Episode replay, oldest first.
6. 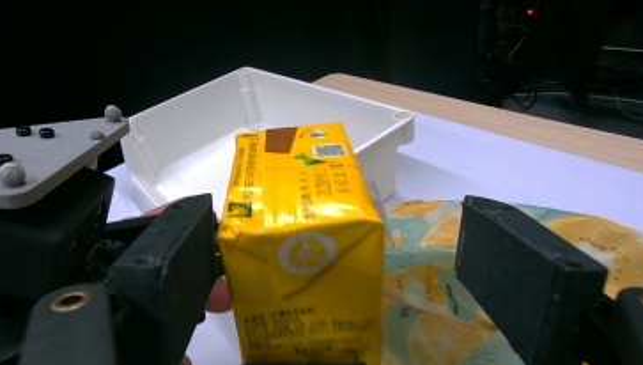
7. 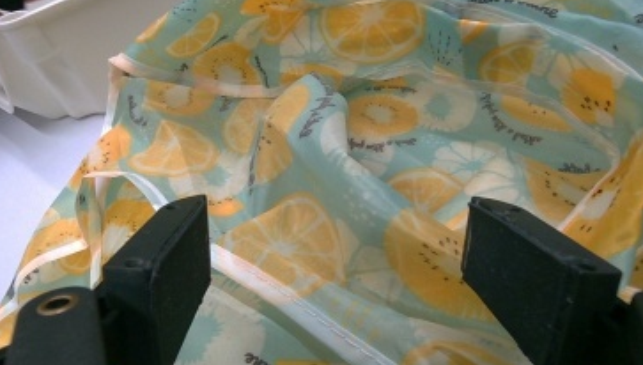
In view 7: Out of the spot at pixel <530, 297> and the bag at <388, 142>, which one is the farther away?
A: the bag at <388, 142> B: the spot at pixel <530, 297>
A
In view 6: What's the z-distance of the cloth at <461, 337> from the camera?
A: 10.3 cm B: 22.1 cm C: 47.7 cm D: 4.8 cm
B
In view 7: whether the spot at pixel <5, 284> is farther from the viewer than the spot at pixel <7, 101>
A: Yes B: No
B
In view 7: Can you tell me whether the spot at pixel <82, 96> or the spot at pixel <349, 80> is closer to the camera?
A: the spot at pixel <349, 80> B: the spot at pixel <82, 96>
A
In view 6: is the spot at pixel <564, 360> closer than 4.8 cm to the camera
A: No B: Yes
A
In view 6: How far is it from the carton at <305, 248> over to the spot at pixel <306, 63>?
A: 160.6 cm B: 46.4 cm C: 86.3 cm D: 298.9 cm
A
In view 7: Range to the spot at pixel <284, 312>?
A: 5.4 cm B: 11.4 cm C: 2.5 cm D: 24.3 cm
B
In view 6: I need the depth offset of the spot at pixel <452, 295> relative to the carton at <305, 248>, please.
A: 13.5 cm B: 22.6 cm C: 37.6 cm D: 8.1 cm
A
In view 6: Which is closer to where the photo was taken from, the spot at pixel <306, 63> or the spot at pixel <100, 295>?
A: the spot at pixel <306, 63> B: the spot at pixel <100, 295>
B
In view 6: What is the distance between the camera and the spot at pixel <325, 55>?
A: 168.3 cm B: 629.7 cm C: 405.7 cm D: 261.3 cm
A
